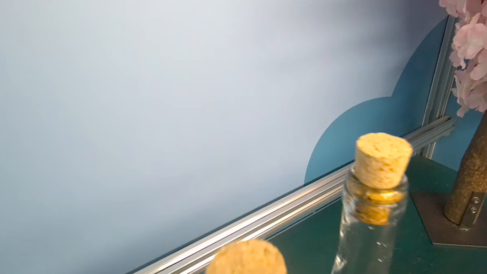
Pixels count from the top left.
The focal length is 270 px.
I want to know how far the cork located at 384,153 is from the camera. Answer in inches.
~4.6 in
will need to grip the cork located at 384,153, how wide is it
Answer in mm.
~22 mm
